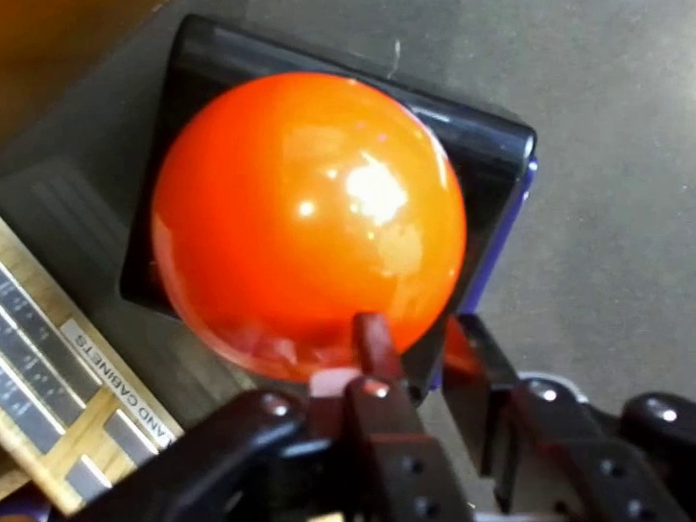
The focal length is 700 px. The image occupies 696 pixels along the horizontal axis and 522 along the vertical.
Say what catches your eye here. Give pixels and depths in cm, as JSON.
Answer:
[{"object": "dome", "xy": [306, 223], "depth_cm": 16.7}]

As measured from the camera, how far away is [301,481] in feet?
0.383

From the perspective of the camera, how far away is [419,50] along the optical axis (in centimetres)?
27.6

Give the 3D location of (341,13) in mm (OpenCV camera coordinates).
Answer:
(-3, -94, 274)

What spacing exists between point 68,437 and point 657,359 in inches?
9.66

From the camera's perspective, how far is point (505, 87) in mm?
277

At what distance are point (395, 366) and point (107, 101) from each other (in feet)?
0.695

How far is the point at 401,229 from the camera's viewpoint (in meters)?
0.173

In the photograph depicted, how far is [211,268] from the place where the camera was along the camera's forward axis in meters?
0.175

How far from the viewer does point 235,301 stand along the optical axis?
0.174m

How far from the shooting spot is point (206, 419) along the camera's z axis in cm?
11.4

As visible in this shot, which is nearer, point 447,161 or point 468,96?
point 447,161

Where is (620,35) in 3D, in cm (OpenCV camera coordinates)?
(9.8, -8.1, 26.8)

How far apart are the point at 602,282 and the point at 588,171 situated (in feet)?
0.155

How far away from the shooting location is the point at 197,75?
0.210m

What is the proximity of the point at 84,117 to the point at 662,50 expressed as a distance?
23.0 centimetres

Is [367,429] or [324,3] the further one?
[324,3]

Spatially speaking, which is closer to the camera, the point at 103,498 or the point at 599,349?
the point at 103,498
